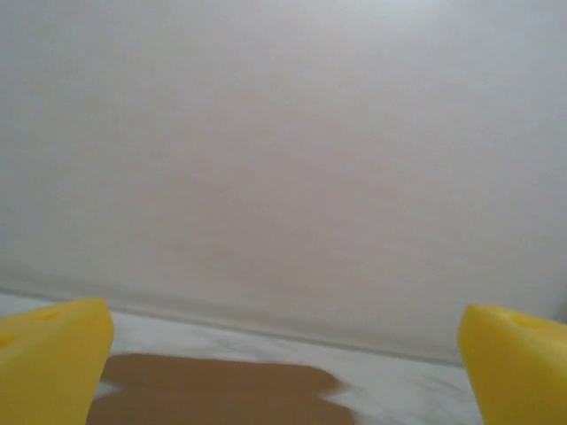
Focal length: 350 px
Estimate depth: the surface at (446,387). approx. 64.3cm
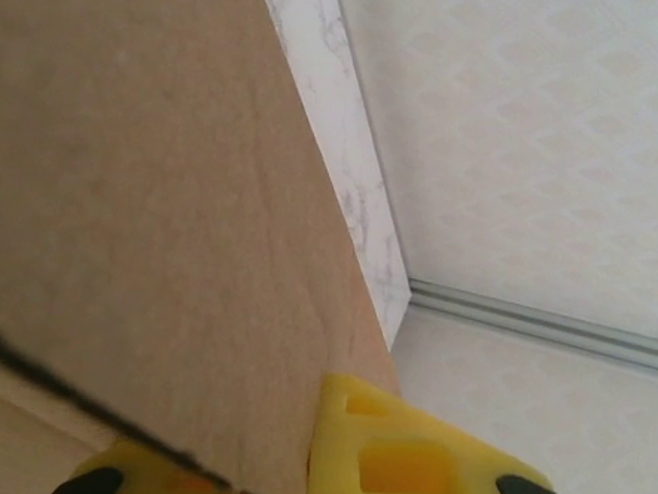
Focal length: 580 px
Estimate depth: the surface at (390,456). approx. 7.1cm
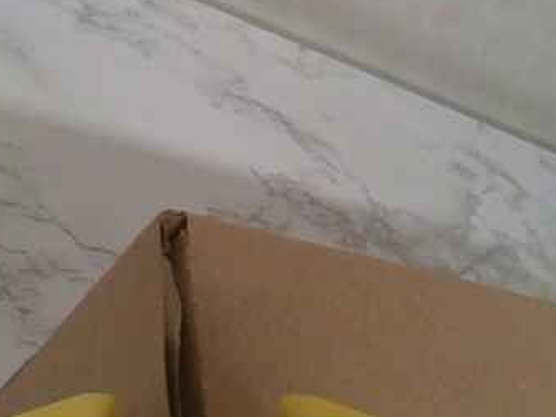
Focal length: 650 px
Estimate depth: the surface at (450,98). approx. 61.6cm
